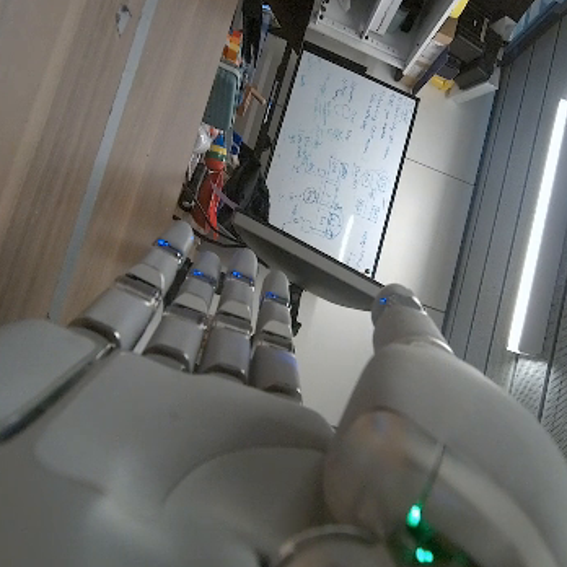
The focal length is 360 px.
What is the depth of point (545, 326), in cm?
171.2
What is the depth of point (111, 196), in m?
0.29
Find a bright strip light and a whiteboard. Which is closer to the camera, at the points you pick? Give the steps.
Bright strip light: at (538, 230), depth ~ 170.8 cm
Whiteboard: at (344, 157), depth ~ 190.6 cm
Comparison: 170.8 < 190.6
Closer to the camera: bright strip light
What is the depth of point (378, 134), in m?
1.91
